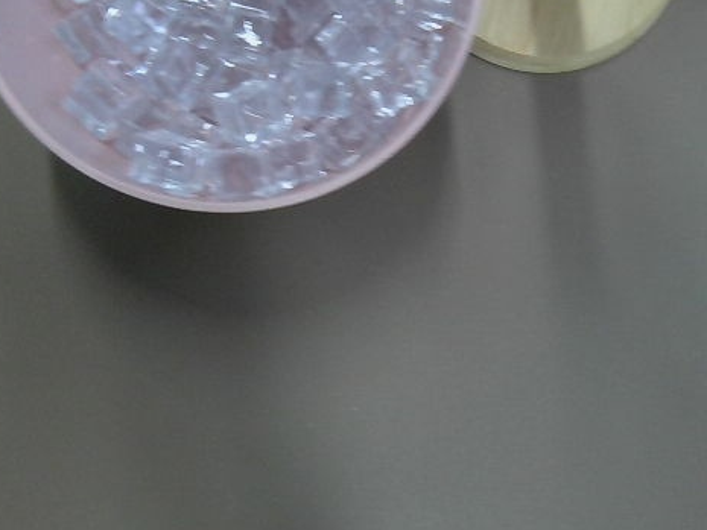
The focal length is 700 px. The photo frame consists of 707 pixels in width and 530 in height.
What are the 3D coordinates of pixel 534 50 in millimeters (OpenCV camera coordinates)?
(92, -109, 355)

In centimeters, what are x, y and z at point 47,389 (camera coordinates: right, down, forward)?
(-15.3, 6.2, 35.7)

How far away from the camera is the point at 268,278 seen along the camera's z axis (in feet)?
1.182

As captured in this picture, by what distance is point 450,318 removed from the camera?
362mm

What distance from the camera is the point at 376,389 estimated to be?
0.361 metres

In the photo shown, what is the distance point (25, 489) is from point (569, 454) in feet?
0.903

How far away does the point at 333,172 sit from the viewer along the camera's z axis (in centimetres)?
28.1

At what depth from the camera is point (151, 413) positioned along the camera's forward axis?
35.8 cm

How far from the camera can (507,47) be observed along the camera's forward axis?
355 millimetres

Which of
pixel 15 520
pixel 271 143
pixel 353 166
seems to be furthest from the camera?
pixel 15 520

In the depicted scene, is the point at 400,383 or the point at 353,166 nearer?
the point at 353,166

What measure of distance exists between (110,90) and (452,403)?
22.1cm

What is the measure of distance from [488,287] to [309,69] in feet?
0.474

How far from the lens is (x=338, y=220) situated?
361mm

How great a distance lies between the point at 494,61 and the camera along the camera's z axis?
0.362m

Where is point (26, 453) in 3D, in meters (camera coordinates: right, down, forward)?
(-0.163, 0.094, 0.357)

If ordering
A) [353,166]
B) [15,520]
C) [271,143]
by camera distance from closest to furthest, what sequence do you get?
1. [353,166]
2. [271,143]
3. [15,520]

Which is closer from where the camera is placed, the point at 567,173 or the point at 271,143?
the point at 271,143

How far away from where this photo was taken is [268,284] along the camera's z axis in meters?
0.360

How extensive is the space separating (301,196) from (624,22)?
207mm

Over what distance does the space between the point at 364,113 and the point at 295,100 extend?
0.031 meters

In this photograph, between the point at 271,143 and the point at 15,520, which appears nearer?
the point at 271,143

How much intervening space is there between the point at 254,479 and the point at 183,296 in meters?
0.099
